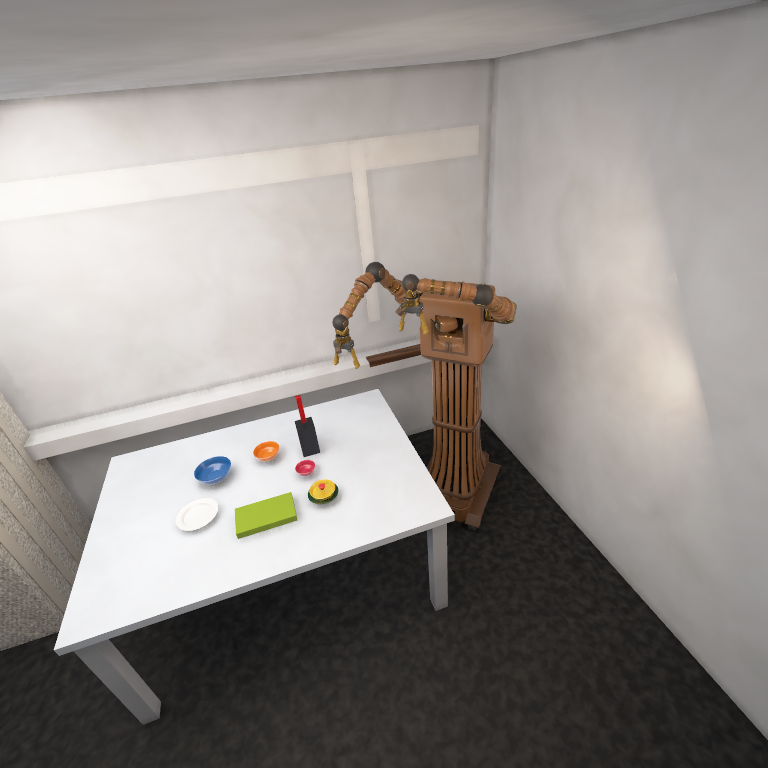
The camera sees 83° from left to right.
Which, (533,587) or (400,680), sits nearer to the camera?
(400,680)

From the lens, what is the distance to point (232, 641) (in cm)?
224.6

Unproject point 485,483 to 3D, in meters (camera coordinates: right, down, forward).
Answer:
(0.658, 0.645, 2.823)

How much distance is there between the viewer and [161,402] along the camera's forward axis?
2.656 m

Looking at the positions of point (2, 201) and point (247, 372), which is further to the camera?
point (247, 372)

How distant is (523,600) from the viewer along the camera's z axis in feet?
7.528

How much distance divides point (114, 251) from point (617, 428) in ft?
8.731

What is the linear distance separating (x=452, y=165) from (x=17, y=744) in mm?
3582

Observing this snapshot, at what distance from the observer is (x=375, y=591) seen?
2.408 meters

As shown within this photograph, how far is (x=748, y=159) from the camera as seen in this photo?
1310 mm

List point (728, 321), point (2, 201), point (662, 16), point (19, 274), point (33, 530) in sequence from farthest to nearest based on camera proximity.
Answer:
point (33, 530) > point (19, 274) > point (2, 201) > point (728, 321) > point (662, 16)

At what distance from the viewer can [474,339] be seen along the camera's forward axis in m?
2.102

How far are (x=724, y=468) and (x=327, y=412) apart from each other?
1.883 m

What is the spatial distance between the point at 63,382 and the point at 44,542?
2.868 ft

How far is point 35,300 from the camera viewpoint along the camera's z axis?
2.211 m

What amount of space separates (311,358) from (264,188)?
3.445 ft

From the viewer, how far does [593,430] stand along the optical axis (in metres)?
2.291

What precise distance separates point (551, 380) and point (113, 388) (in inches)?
101.02

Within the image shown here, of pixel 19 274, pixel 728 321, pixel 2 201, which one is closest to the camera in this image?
pixel 728 321

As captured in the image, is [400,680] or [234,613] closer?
[400,680]

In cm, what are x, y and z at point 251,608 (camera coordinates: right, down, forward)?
(-72.6, 123.1, 238.7)

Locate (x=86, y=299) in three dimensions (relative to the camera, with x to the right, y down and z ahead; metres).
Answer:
(-1.559, -0.443, 2.282)

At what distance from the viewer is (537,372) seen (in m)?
2.655
